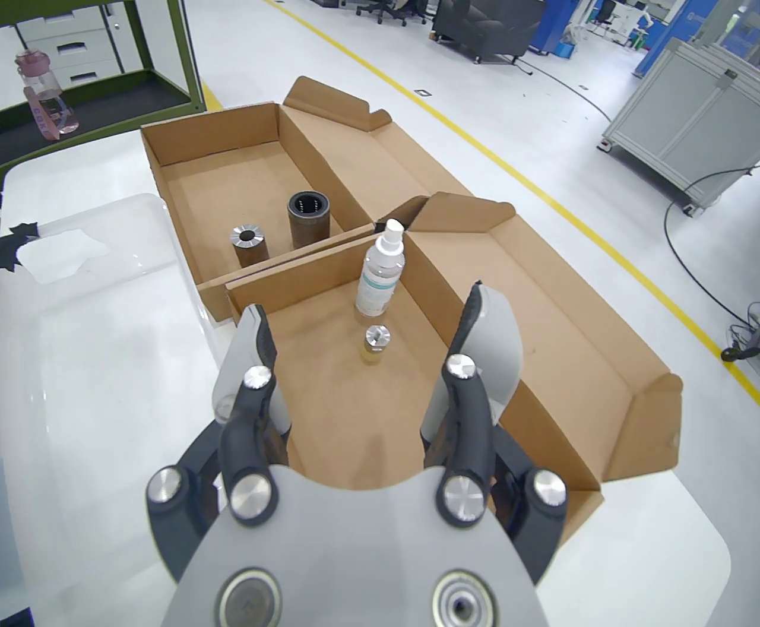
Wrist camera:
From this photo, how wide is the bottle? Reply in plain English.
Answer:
3.9 cm
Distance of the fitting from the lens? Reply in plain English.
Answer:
29.0 cm or so.
